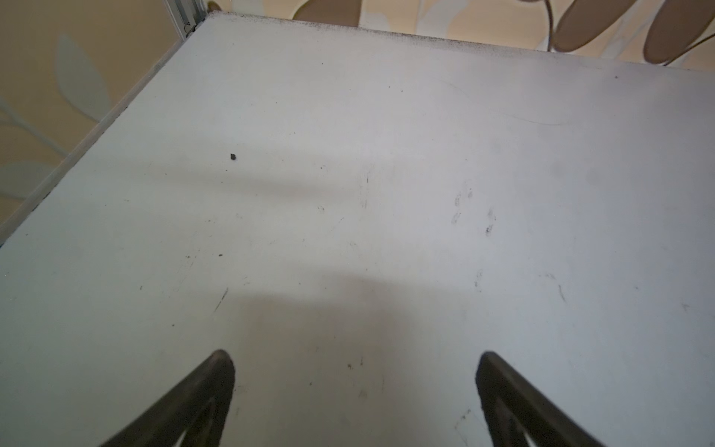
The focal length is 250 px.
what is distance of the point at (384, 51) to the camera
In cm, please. 30.6
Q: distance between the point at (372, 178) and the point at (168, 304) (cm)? 15.5
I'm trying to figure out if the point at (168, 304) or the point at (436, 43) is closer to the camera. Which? point at (168, 304)
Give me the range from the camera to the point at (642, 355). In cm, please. 14.6
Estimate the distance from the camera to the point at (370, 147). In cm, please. 22.0
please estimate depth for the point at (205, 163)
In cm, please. 19.9
